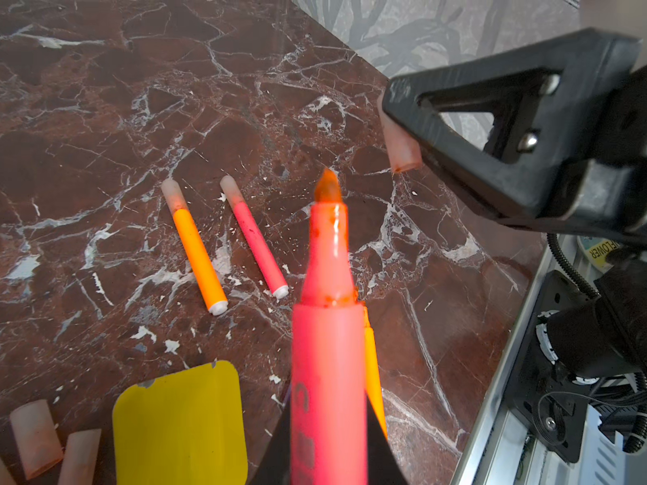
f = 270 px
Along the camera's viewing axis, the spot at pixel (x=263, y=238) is 11 inches out.
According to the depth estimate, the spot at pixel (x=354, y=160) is 15 inches from the camera.
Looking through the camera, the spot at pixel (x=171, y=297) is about 9 inches away.
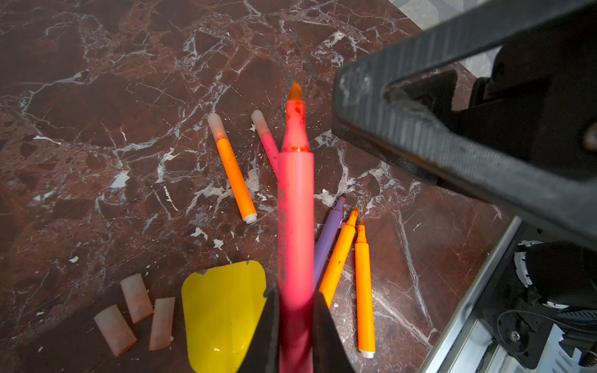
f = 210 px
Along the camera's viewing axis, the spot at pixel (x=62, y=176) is 9 inches out.
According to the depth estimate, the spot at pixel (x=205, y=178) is 10 inches from the camera.
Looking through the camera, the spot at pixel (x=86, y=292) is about 7 inches away.
